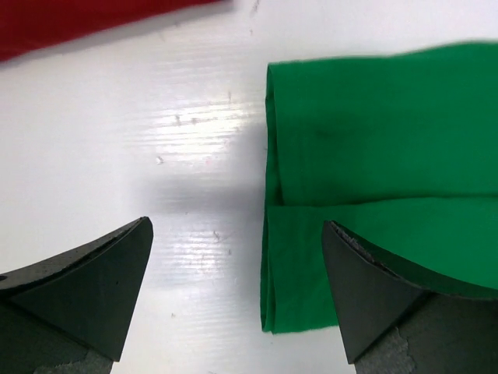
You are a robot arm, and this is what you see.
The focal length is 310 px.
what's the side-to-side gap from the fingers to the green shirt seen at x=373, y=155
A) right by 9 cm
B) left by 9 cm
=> A
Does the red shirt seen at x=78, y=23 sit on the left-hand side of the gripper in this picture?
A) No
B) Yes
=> B
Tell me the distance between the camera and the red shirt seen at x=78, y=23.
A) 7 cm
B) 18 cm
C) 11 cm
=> B
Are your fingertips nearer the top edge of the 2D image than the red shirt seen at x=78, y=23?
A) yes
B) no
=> B
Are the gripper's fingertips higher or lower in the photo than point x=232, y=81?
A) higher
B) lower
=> B
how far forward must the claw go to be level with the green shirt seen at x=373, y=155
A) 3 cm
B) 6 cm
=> B
